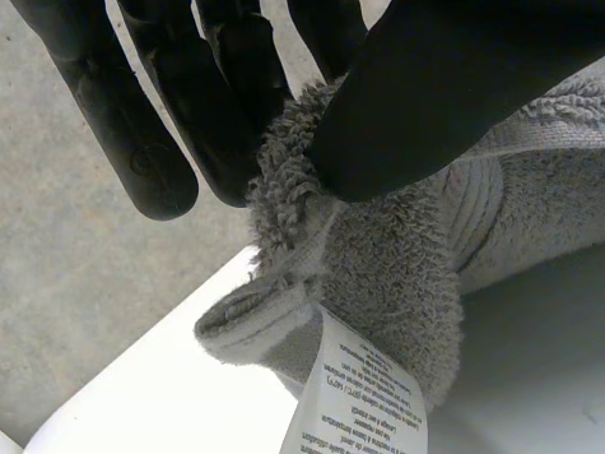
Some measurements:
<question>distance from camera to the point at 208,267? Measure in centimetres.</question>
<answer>67.8 centimetres.</answer>
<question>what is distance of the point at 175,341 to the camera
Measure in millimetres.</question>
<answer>579 millimetres.</answer>
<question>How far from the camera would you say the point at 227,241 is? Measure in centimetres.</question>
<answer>68.2 centimetres.</answer>
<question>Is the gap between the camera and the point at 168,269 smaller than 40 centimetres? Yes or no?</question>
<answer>No.</answer>
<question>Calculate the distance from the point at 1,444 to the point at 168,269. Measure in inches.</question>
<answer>11.0 inches.</answer>
